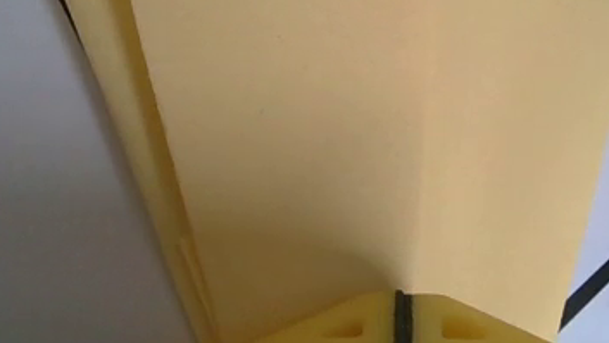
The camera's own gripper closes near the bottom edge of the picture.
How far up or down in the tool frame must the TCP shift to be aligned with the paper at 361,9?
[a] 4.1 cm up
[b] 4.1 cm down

a

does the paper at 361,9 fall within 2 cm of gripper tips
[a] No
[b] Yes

a

